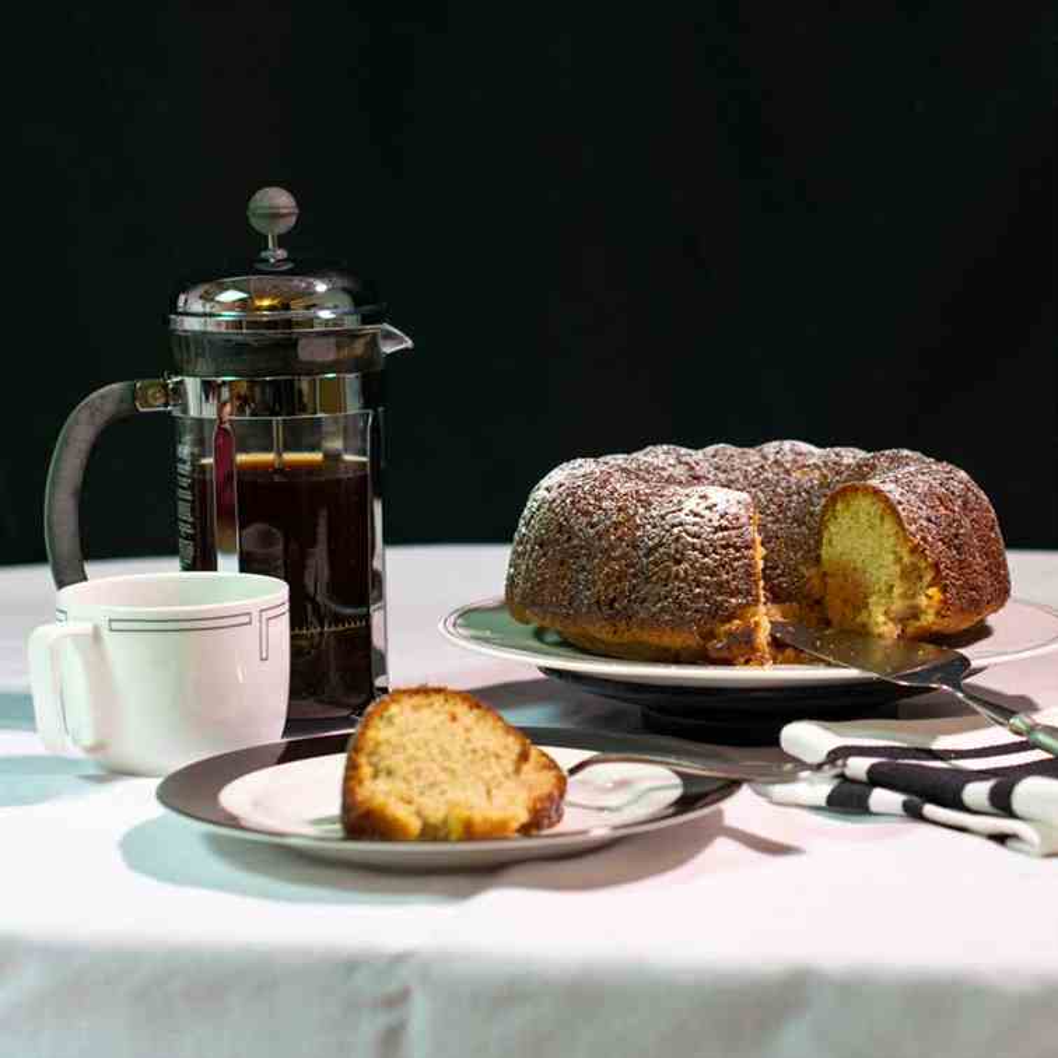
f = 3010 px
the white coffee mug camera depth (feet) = 3.9
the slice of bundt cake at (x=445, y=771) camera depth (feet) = 3.6
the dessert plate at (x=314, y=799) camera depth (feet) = 3.7
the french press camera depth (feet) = 4.4
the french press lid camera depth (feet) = 4.3
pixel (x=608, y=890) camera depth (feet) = 3.5
